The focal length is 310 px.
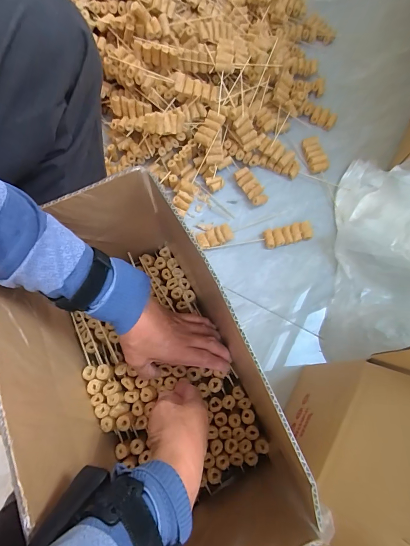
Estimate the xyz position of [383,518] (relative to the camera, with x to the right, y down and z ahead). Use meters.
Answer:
(0.162, 0.221, 0.280)

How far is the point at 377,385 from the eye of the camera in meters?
0.352

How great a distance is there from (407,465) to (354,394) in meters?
0.081

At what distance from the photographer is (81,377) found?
0.431m

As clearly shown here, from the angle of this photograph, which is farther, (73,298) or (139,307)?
(139,307)

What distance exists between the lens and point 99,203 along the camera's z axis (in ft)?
1.176

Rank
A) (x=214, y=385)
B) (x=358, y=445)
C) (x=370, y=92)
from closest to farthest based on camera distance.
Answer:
(x=358, y=445) → (x=214, y=385) → (x=370, y=92)

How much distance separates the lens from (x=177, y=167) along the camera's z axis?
685mm

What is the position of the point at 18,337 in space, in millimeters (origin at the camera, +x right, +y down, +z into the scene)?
(-200, 69, 332)

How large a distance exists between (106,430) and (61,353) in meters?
0.119

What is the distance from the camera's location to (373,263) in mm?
605

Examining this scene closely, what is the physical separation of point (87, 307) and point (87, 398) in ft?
0.499

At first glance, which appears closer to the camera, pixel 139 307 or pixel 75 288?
pixel 75 288

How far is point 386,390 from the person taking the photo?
34.5 centimetres

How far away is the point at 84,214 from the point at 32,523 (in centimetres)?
29.3

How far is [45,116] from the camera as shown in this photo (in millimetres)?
299

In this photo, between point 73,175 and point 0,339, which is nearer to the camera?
point 0,339

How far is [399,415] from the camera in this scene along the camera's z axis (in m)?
0.327

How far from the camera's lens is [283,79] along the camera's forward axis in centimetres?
73.7

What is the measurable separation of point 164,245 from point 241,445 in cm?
32.2

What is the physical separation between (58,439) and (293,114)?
0.798 metres

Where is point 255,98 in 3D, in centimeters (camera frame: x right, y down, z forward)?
(12.1, -41.9, 74.2)

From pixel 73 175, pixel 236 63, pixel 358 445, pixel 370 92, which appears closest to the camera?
pixel 358 445
